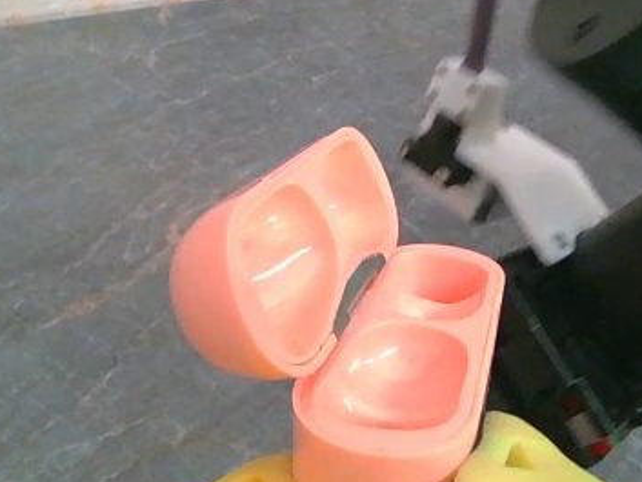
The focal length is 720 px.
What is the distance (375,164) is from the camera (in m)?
0.12

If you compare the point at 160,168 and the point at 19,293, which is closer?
the point at 19,293

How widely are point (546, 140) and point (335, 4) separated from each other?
261mm

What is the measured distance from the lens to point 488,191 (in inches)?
9.67

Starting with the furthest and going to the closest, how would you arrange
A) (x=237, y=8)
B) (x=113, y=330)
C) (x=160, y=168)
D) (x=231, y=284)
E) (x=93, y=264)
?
1. (x=237, y=8)
2. (x=160, y=168)
3. (x=93, y=264)
4. (x=113, y=330)
5. (x=231, y=284)

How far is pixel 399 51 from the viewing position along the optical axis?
669 mm

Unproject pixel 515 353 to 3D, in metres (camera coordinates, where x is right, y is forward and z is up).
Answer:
(0.059, 0.214, -0.034)

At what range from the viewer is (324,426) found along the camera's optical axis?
77 millimetres

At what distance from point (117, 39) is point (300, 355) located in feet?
1.94

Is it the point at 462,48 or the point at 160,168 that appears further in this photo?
the point at 462,48

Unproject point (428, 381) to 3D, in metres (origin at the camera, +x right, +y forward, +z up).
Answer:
(0.013, 0.087, -0.017)

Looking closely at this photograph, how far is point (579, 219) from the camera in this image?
0.23 meters

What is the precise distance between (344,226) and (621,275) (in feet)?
0.43

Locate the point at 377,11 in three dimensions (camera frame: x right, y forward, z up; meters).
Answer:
(0.058, 0.718, 0.233)

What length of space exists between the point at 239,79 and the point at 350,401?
21.45 inches

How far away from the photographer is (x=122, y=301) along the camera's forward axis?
0.43 meters

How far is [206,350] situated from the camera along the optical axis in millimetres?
78

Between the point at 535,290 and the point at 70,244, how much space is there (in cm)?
32.3

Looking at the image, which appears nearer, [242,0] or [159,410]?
[159,410]

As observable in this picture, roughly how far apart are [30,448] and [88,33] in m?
0.38

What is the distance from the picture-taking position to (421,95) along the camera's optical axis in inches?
24.46

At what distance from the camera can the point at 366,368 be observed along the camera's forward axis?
3.49 inches

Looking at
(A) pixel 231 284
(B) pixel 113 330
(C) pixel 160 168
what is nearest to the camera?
(A) pixel 231 284
